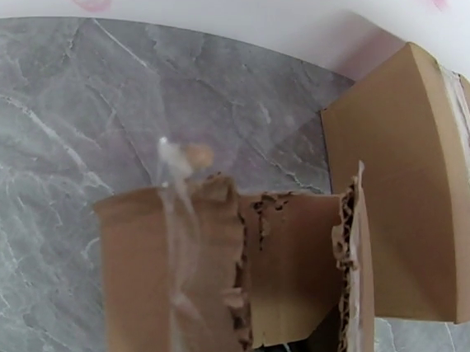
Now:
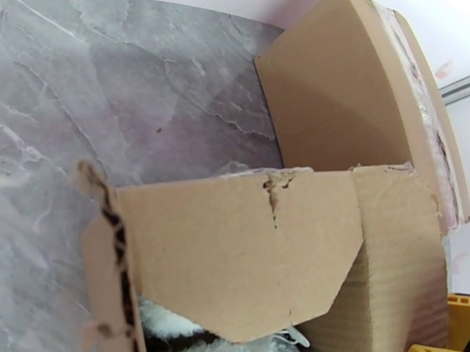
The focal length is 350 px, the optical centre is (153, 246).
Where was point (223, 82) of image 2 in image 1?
[288, 131]
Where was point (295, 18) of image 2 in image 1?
[365, 70]
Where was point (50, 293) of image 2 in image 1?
[90, 314]
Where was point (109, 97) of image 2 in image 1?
[174, 134]
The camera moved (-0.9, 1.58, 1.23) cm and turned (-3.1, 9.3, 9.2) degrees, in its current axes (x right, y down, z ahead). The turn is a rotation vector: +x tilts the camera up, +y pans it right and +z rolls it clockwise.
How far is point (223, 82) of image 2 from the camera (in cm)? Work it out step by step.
In image 1: (288, 131)
Lens distortion: too large to triangulate
Estimated depth ~ 33.4 cm
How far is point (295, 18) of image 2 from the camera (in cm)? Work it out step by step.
In image 1: (365, 70)
Lens distortion: too large to triangulate
Estimated depth ~ 34.7 cm
